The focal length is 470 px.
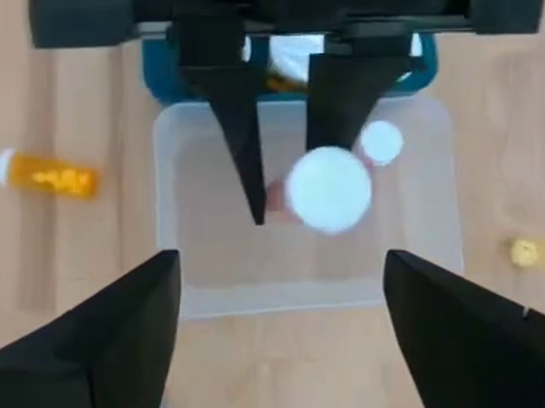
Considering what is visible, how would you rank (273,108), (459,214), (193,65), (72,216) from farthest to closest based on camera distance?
(459,214) → (72,216) → (273,108) → (193,65)

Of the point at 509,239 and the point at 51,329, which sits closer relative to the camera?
the point at 51,329

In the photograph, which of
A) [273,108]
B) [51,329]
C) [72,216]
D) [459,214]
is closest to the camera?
[51,329]

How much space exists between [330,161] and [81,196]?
225 millimetres

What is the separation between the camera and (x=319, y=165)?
14.6 centimetres

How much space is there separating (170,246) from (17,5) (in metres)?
0.211

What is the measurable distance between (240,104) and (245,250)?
18.4 centimetres

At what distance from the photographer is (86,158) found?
0.325 meters

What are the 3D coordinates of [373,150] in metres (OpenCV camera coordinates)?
(0.061, -0.034, 0.293)

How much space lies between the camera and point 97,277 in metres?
0.322

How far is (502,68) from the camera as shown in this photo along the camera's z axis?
379mm

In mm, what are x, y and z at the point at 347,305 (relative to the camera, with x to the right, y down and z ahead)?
(54, 74, 350)

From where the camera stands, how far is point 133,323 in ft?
0.234

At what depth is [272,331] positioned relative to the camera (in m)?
0.340

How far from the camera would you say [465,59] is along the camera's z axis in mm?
375

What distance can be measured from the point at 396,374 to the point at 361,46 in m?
0.263

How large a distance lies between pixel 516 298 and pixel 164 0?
340 millimetres

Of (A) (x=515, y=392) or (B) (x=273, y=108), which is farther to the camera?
(B) (x=273, y=108)

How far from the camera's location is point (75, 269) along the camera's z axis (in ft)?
1.051

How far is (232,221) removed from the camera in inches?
13.35

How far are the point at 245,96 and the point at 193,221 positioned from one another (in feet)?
0.597

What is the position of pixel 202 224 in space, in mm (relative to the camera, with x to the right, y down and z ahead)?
(-52, 15, 336)

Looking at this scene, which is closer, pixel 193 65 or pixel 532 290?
pixel 193 65
